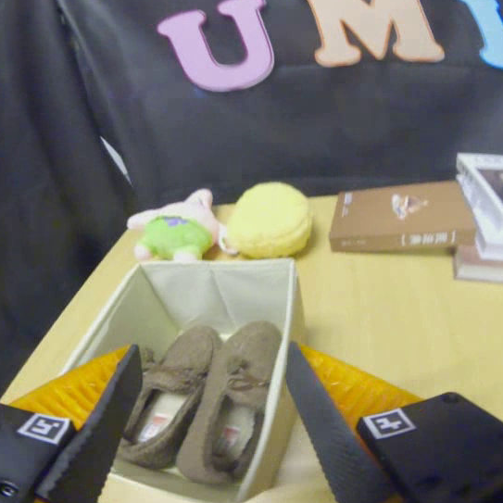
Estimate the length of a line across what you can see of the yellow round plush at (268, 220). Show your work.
True size ≈ 15.5 cm
Opposite edges: (228, 220), (311, 220)
Size in the image = 311 - 228 = 83 px
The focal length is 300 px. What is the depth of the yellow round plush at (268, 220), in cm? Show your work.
Depth = focal length × true size / size in the image = 300 × 15.5 / 83 = 56.0 cm
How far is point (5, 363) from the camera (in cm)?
50.9
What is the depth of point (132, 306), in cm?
36.4
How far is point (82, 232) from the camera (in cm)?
81.6
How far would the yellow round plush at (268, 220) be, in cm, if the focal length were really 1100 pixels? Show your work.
Depth = focal length × true size / size in the image = 1100 × 15.5 / 83 = 205.4 cm
